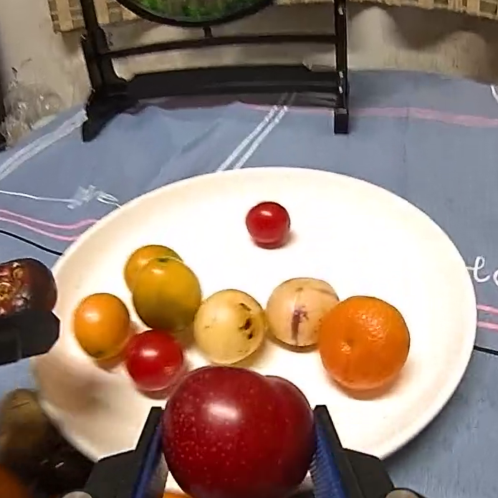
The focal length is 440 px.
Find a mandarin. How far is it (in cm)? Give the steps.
Pixel: (364, 343)
Opposite edges: (346, 299), (383, 391)
Span in the image = √((383 − 346)² + (391 − 299)²) = 99 px
Physical span ≈ 4.7 cm
Distance = focal length × physical span ÷ span in the image = 440 × 4.7 ÷ 99 = 20.9 cm
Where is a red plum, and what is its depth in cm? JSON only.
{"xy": [237, 449], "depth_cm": 9.2}
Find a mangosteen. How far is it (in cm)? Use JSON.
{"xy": [15, 288], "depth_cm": 16.1}
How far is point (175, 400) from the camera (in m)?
0.102
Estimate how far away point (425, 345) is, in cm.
22.1
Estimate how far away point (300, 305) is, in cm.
22.4
